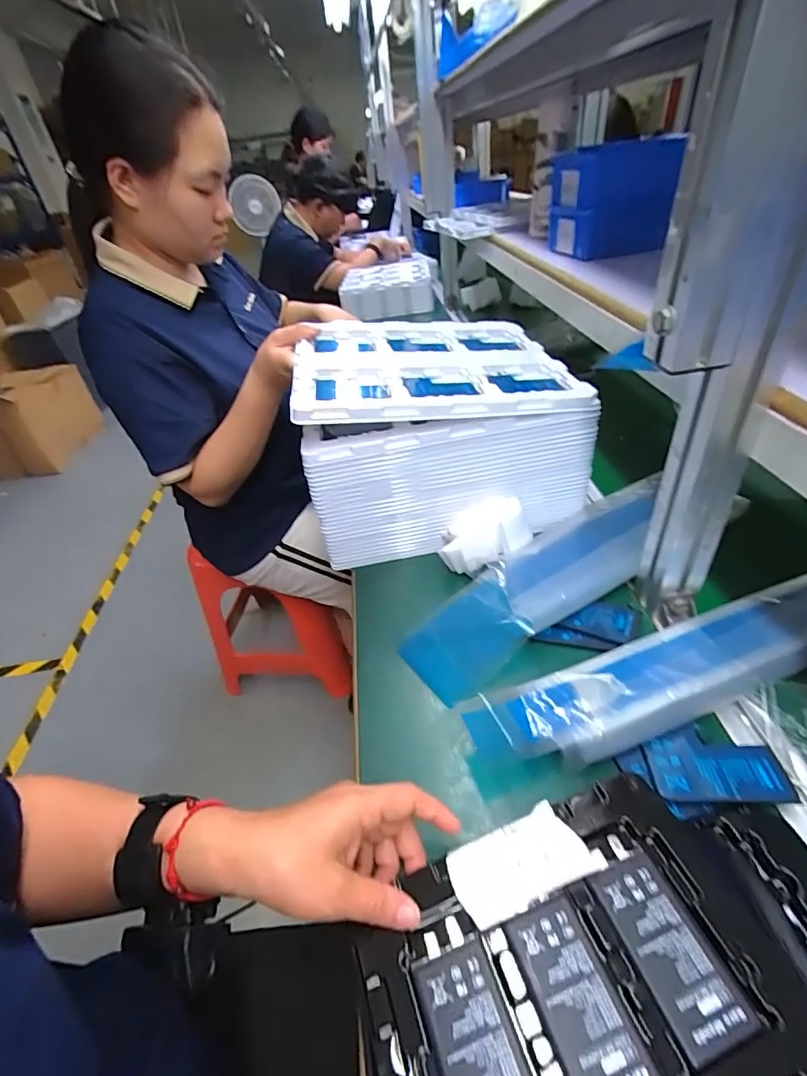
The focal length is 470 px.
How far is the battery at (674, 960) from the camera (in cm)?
26.7
